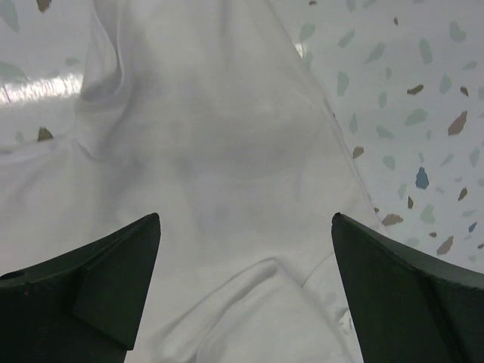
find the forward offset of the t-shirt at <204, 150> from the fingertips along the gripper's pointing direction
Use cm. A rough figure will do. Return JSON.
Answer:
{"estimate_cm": 8}
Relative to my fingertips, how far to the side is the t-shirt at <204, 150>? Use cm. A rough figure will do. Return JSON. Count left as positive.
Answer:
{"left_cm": 3}
